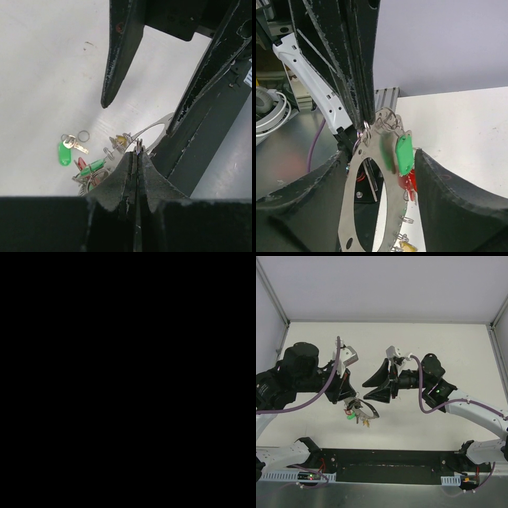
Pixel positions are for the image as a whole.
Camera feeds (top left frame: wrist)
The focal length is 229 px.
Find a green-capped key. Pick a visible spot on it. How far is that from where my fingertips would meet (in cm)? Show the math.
Where the fingertips would meet: at (138, 155), depth ≈ 14.9 cm
Green-capped key: at (64, 153), depth ≈ 44.0 cm
Forward = object depth - fingertip depth = 44.0 - 14.9 = 29.1 cm
Right of the fingertips ≈ -14.5 cm
Down from the fingertips ≈ 3.2 cm
Straight-line distance = √(forward² + right² + down²) = √(29.1² + (-14.5)² + 3.2²) = 32.7 cm
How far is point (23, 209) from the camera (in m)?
0.033
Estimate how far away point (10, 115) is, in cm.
42.7
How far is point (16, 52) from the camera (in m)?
0.436
